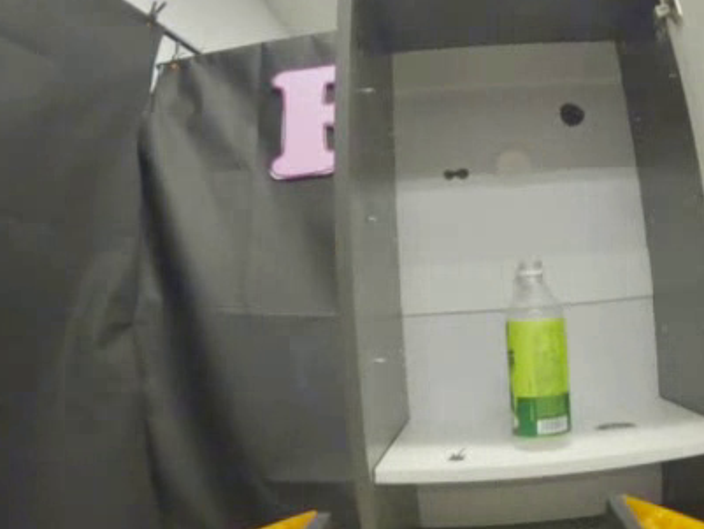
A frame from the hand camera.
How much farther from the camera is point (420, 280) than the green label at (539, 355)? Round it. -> Approx. 26 centimetres
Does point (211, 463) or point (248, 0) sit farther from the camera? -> Point (248, 0)
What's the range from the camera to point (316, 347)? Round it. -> Approx. 118 centimetres
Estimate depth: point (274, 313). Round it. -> Approx. 122 centimetres
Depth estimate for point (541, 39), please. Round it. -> Approx. 76 centimetres
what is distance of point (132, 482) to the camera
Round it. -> Approx. 112 centimetres
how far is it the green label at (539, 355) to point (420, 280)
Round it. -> Approx. 29 centimetres
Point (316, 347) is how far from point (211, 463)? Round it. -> Approx. 40 centimetres
